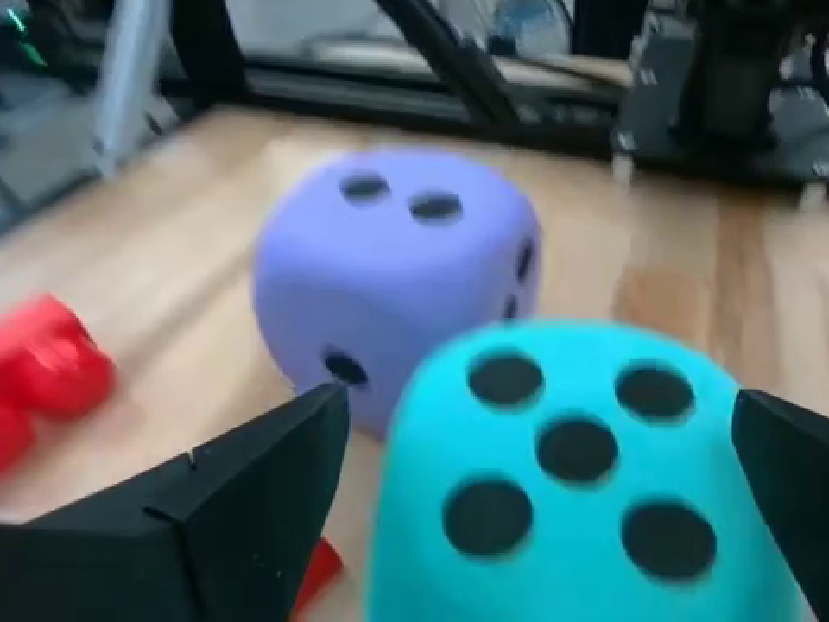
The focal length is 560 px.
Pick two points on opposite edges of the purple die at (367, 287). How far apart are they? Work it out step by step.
True size ≈ 10.4 cm
Edges: (278, 362), (503, 176)
Size in pixels = √((503 - 278)² + (362 - 176)²) = 292 px
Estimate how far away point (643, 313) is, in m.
0.259
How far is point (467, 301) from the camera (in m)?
0.175
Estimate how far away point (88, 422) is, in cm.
21.5
